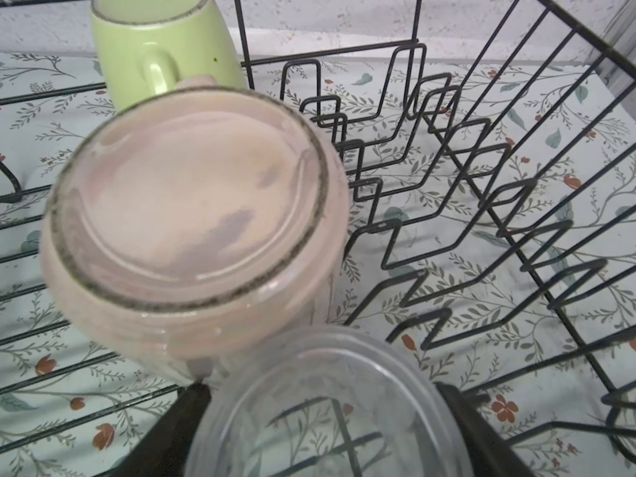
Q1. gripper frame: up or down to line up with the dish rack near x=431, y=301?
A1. To aim directly at the dish rack near x=431, y=301, the end effector must shift, in its own frame, down.

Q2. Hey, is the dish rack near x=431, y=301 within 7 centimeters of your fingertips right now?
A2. No

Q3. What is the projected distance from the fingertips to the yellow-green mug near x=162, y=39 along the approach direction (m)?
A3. Roughly 0.11 meters.

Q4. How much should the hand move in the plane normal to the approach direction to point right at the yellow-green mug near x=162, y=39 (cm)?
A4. The gripper should go 7 centimeters to the left and 9 centimeters up.

